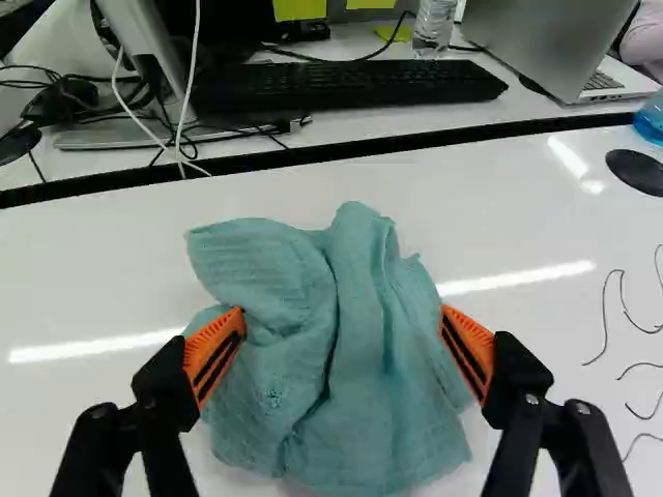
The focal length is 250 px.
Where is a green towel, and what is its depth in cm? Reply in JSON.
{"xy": [339, 398], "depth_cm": 14.7}
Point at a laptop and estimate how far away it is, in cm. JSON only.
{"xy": [555, 41], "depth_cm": 34.5}
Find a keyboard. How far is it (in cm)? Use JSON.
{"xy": [371, 83], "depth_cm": 34.5}
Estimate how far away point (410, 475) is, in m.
0.138
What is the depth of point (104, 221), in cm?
25.3
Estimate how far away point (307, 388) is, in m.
0.148
